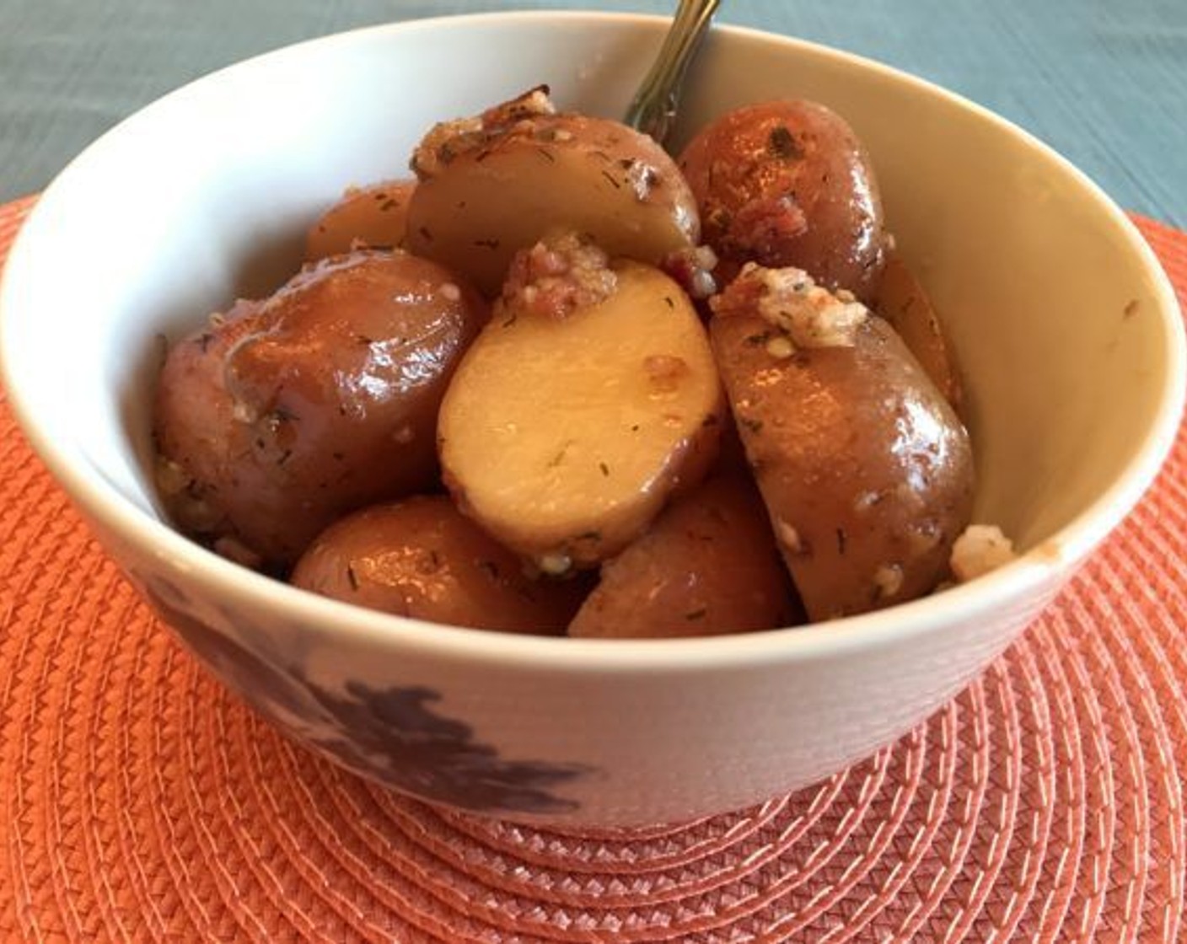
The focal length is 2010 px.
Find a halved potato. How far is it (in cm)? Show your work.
Position in the image: (843, 442)
Opposite edges: (762, 270), (912, 596)
Size in the image = sqrt((912 - 762)**2 + (596 - 270)**2) = 359 px
True size ~ 4.8 cm
Distance = focal length * true size / size in the image = 2010 * 4.8 / 359 = 26.9 cm
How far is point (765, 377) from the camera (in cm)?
27.4
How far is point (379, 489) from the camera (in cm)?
29.0
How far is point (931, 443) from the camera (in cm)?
27.4
